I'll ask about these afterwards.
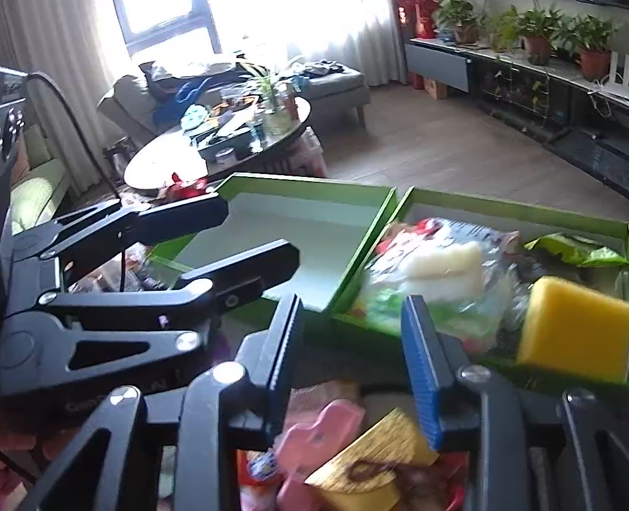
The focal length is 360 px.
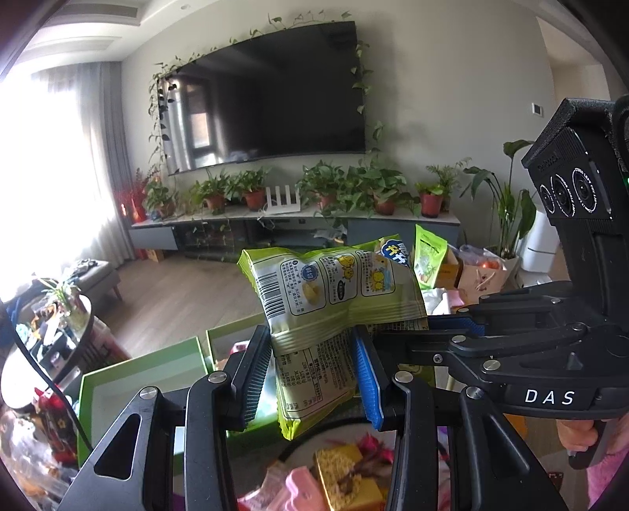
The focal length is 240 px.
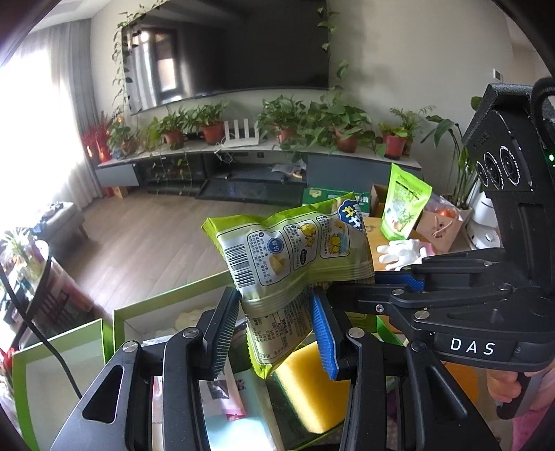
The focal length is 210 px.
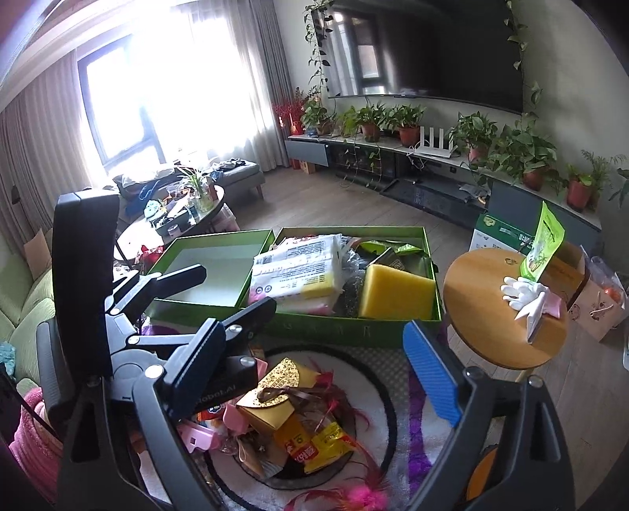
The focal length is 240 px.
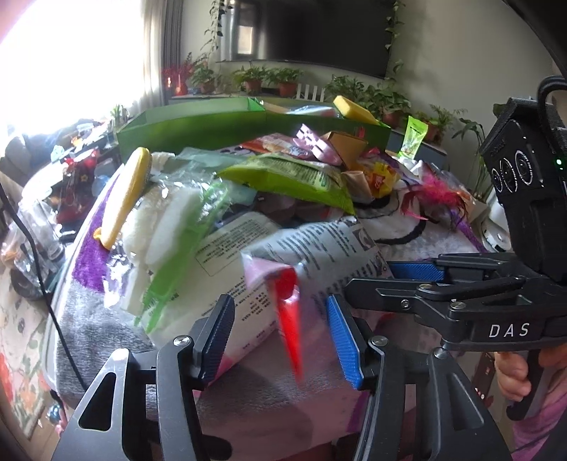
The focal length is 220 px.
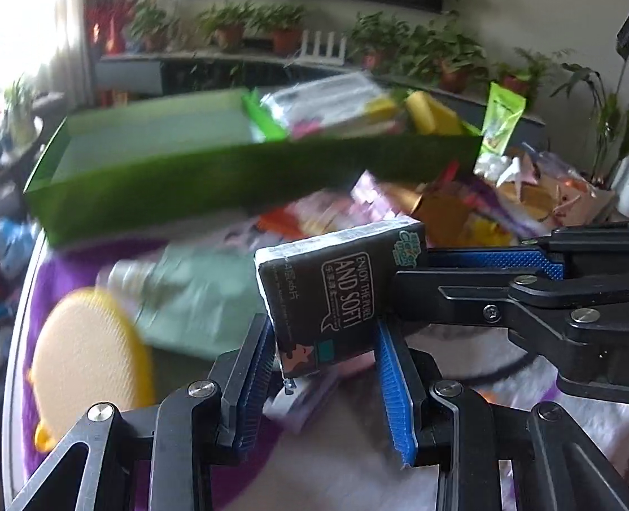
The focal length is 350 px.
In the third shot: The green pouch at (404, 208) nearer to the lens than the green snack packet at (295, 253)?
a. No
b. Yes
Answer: a. No
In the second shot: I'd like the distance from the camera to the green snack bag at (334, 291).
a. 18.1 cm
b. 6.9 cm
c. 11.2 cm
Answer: c. 11.2 cm
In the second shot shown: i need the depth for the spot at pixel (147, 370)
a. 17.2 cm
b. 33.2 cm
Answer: b. 33.2 cm
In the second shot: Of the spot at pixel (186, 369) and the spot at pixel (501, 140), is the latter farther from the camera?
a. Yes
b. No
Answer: a. Yes
